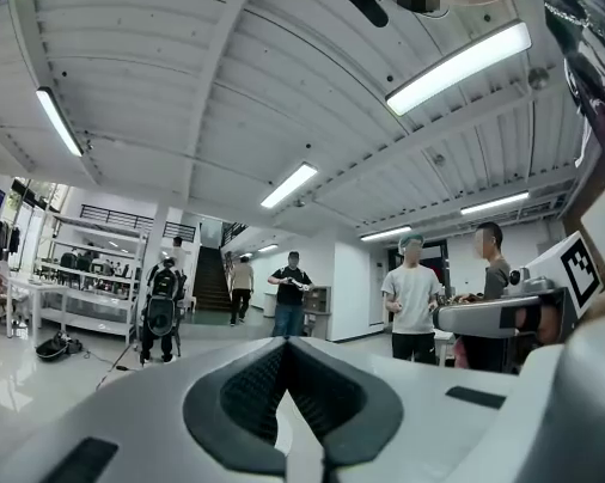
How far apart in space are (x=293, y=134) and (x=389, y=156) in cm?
117.8

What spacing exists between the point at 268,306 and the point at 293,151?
13.791 feet

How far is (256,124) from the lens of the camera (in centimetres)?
182.5

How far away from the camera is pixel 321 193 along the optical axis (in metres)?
3.01

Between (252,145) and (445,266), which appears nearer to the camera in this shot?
(252,145)

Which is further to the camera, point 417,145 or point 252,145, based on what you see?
point 252,145

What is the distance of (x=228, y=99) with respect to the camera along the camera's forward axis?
4.850ft

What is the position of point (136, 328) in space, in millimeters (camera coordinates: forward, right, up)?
(2228, -2927, -1533)

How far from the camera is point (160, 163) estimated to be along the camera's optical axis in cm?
228.8

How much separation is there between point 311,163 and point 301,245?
305.9 cm

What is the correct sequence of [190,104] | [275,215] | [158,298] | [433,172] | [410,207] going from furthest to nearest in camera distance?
1. [275,215]
2. [410,207]
3. [433,172]
4. [158,298]
5. [190,104]

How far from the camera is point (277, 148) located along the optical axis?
221.7cm

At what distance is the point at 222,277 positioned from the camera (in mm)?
5199

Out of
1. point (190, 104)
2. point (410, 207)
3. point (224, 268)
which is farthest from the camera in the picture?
point (224, 268)

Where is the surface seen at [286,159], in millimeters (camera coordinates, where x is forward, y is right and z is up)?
(2416, -213, 1158)

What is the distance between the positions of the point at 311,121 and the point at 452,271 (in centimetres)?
517.6

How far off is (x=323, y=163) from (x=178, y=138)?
2000mm

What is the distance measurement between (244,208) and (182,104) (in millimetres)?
2675

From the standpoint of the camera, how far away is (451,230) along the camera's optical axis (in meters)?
4.17

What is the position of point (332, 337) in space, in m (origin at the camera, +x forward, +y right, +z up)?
(3.793, 0.730, -2.196)

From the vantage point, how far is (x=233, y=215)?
12.825 ft

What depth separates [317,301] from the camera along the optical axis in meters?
4.23
